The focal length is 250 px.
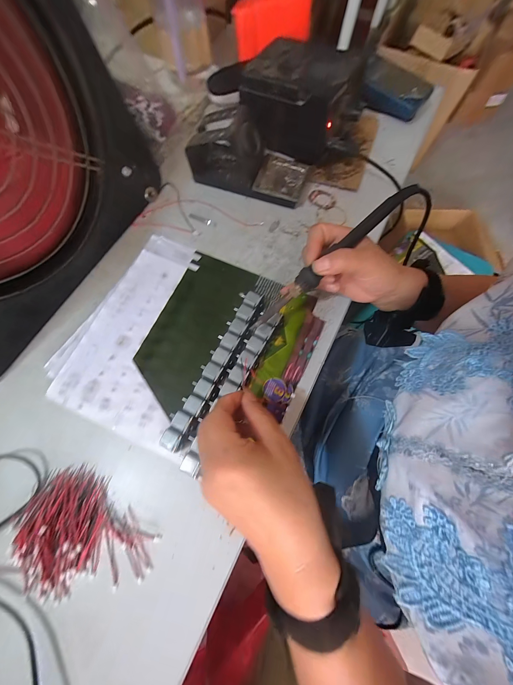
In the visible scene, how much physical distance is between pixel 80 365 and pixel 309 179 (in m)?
0.406

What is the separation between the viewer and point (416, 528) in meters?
0.172

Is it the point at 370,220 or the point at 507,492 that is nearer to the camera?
the point at 507,492

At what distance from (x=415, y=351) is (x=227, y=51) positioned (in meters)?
0.713

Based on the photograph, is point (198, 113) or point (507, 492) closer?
point (507, 492)

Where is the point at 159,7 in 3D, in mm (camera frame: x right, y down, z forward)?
(-141, -485, 363)

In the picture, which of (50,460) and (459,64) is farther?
(459,64)

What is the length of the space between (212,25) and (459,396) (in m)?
0.734

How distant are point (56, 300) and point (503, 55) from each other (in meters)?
2.032

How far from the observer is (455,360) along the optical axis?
0.678ft

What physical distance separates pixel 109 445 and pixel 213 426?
0.523ft

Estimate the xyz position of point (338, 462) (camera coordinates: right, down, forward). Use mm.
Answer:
(112, 165, 344)

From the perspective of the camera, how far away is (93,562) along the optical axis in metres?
0.233

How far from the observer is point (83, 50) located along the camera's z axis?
244 millimetres

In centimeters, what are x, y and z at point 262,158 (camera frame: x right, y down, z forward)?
(0.9, -25.5, 34.8)

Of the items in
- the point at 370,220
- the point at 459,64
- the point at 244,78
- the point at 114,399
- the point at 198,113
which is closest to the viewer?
the point at 370,220

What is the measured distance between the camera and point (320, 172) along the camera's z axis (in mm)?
381

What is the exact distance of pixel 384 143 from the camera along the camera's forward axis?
0.402 meters

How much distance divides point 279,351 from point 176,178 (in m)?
0.312

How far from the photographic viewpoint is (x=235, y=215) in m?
0.360

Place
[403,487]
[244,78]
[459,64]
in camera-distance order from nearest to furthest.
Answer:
[403,487], [244,78], [459,64]

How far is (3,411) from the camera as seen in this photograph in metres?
0.274

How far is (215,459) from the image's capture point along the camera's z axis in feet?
0.543
